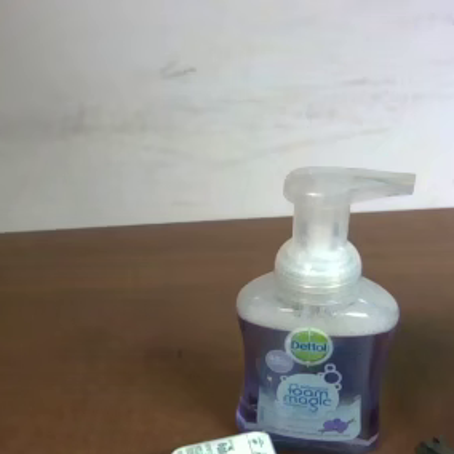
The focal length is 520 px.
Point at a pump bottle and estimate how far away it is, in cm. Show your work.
Position in the image: (320, 317)
Edge pixels: (237, 299), (397, 318)
Size in pixels = √((397 - 237)² + (318 - 299)²) = 161 px
Actual size ≈ 8.0 cm
Distance from the camera = focal length · actual size / size in pixels = 520 · 8.0 / 161 = 25.8 cm
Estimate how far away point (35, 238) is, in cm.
62.6
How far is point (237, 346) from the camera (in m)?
0.41
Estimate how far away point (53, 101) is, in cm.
57.2
